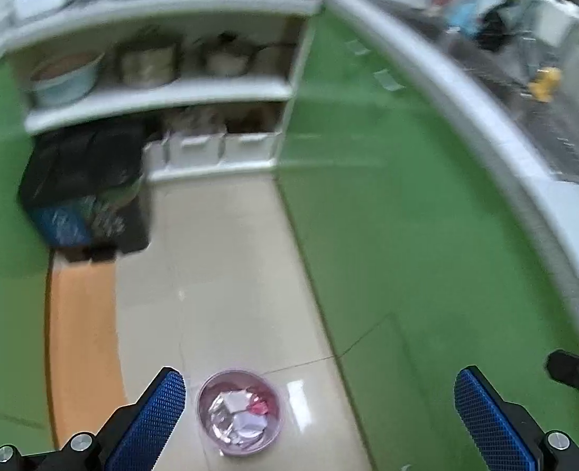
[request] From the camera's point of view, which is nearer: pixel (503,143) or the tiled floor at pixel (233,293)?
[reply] pixel (503,143)
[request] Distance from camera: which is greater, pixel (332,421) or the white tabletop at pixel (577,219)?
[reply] pixel (332,421)
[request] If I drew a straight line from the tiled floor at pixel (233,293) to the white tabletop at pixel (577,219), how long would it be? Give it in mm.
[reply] 956
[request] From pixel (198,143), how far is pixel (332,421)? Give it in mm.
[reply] 1035
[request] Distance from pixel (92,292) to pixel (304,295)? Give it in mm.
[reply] 740
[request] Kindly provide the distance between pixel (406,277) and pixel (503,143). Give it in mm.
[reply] 310
